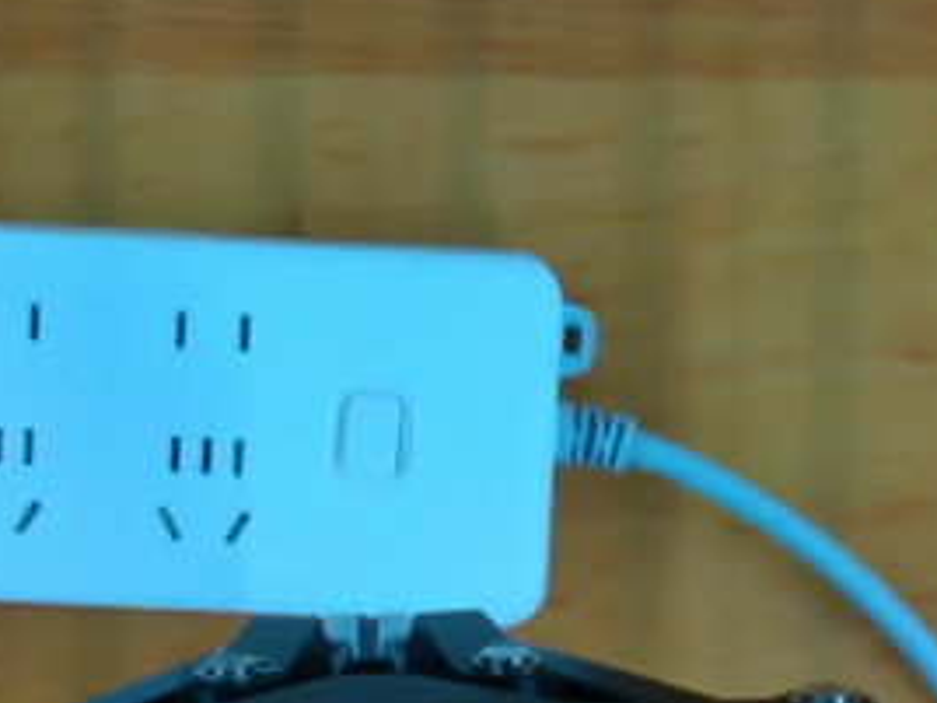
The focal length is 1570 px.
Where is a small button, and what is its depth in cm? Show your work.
Position in the image: (368, 442)
Opposite edges: (374, 389), (374, 480)
Span in pixels = 480 - 389 = 91 px
Actual span ~ 1.8 cm
Depth = focal length * actual span / span in pixels = 1570 * 1.8 / 91 = 31.1 cm
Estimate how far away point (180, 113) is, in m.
0.34
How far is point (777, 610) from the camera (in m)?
0.34
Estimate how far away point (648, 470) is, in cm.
32.5
